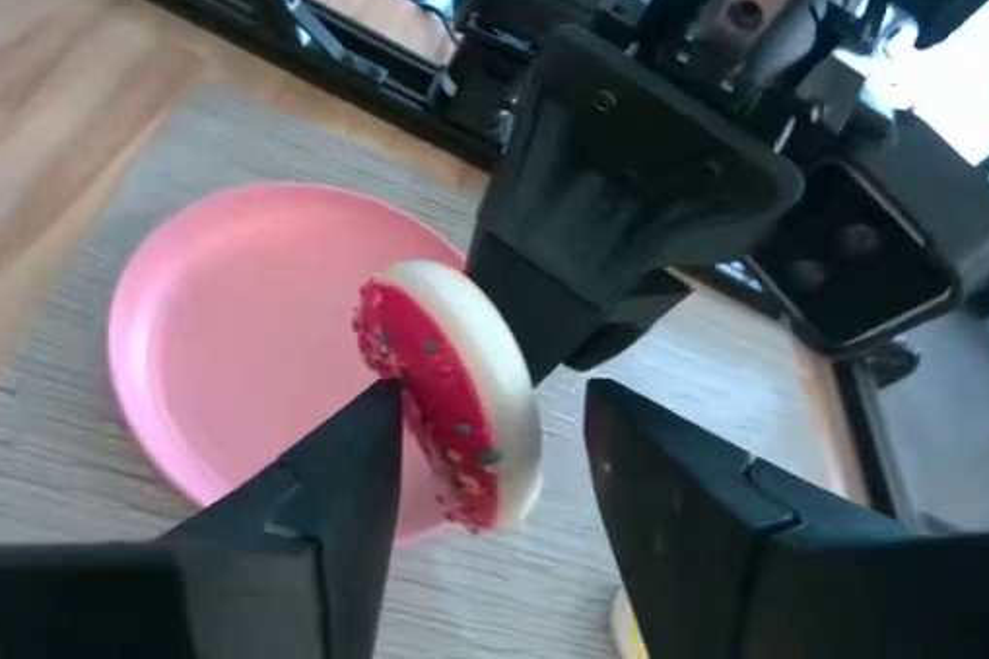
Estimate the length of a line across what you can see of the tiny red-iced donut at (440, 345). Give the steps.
Real span ≈ 4.9 cm
Opposite edges: (395, 264), (526, 512)
Span in pixels = √((526 - 395)² + (512 - 264)²) = 280 px
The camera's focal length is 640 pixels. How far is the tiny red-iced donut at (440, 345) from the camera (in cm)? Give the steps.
Distance from the camera = focal length × real span / span in pixels = 640 × 4.9 / 280 = 11.2 cm
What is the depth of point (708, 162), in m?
0.122
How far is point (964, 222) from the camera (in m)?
0.135
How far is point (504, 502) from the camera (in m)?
0.109
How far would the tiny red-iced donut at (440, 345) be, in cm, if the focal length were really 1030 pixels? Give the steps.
Distance from the camera = focal length × real span / span in pixels = 1030 × 4.9 / 280 = 18.0 cm
